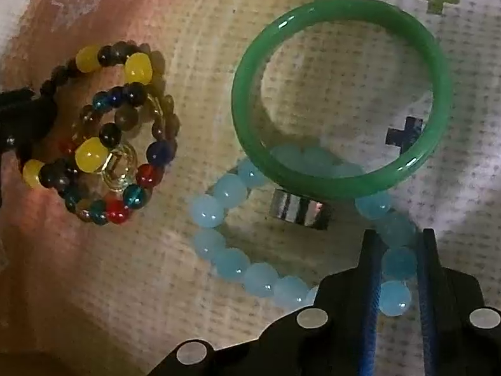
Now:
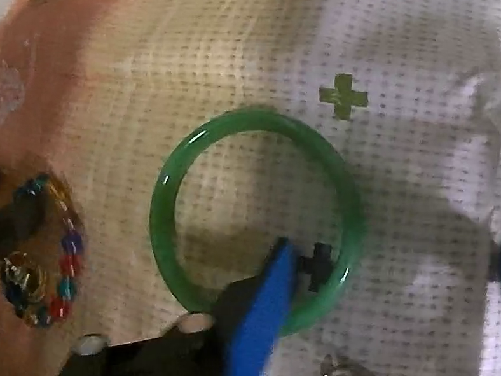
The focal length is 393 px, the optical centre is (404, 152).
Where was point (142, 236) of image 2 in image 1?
[229, 109]
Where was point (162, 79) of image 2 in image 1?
out of view
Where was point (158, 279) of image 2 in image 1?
[243, 149]
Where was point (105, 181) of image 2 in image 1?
[192, 62]
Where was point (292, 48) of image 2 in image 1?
out of view
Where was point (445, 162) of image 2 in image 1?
out of view
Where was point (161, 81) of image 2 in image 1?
out of view
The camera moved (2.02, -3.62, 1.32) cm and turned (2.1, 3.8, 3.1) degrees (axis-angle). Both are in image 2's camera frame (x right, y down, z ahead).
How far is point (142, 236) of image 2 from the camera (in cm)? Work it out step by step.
Match in image 1: (229, 109)
Lens distortion: too large to triangulate
Depth ≈ 11.2 cm
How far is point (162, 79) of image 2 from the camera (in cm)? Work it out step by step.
Match in image 1: out of view, so can't triangulate
Depth ≈ 12.8 cm
